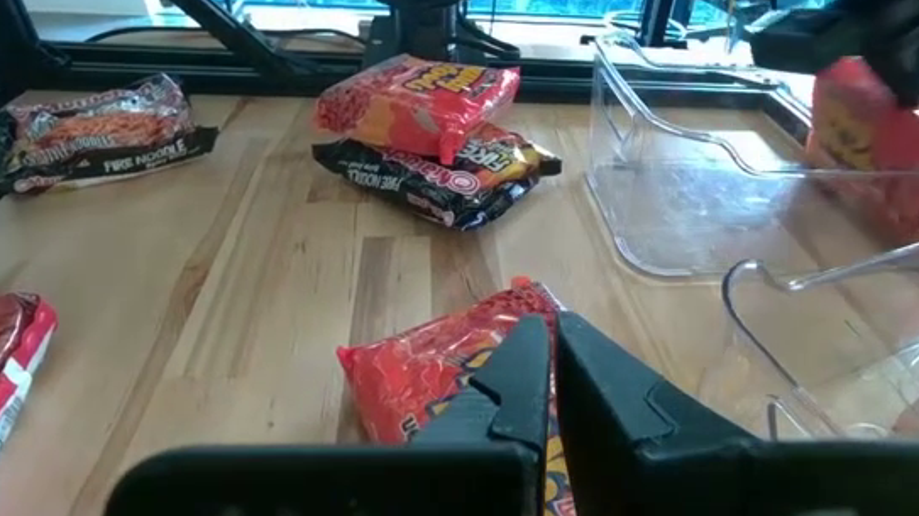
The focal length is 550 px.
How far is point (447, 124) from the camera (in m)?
0.367
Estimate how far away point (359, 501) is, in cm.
3.6
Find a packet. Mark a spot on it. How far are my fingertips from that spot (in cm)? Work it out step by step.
Where the fingertips would meet: pixel (556, 331), depth ~ 10.9 cm
Packet: pixel (412, 104), depth ~ 37.5 cm
Forward = object depth - fingertip depth = 37.5 - 10.9 = 26.6 cm
Right of the fingertips ~ -7.2 cm
Down from the fingertips ~ -11.0 cm
Total distance = sqrt(forward**2 + right**2 + down**2) = sqrt(26.6**2 + (-7.2)**2 + (-11.0)**2) = 29.7 cm
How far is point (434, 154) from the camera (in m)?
0.375
